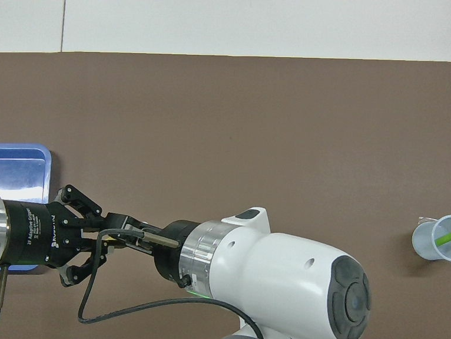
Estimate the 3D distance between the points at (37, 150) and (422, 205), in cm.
84.4
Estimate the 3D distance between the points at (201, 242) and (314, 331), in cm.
14.7
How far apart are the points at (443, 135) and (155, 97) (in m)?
0.664
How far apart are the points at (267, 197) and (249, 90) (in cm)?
25.3
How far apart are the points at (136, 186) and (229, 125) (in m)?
0.250
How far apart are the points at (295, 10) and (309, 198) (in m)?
0.454
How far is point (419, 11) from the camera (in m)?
0.960
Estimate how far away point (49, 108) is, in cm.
90.1
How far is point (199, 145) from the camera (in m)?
0.903
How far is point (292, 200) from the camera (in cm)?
88.8
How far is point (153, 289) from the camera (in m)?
0.857
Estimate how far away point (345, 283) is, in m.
0.327
